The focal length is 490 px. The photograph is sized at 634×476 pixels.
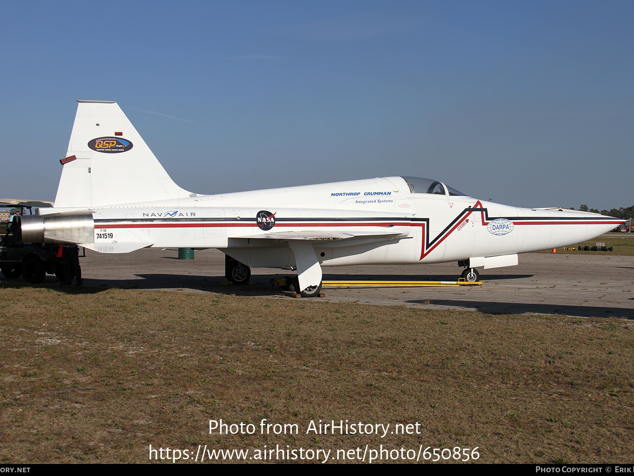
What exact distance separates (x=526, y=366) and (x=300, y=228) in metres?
8.21

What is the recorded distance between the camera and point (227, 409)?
4.97 m

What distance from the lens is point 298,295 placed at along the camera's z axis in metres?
13.7

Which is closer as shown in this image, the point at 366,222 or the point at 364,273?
the point at 366,222

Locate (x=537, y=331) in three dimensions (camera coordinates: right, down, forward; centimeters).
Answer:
(394, 166, 876)

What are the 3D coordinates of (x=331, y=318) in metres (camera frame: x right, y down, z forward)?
(0.29, 1.65, 10.12)

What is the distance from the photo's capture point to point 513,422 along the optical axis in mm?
4675

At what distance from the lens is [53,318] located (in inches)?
379

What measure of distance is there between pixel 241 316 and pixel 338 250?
4986 mm

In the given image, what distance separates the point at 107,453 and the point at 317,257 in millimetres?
10329

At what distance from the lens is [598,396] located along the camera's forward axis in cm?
542

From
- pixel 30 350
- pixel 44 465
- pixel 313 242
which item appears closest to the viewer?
pixel 44 465

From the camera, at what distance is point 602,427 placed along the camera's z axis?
14.9 feet

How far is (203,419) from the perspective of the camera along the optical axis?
15.5 ft

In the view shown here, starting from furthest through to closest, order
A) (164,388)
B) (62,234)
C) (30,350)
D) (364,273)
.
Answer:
(364,273)
(62,234)
(30,350)
(164,388)

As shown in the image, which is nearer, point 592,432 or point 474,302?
point 592,432

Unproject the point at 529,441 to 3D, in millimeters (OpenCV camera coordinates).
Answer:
(1848, 1769, 4260)

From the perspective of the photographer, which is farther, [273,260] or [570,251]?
[570,251]

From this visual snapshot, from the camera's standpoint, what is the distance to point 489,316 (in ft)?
33.6

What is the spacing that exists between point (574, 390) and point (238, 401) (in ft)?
12.5

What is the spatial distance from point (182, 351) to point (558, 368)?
5286 millimetres

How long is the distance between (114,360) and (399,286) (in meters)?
10.6

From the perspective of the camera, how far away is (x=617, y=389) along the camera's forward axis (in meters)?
5.62
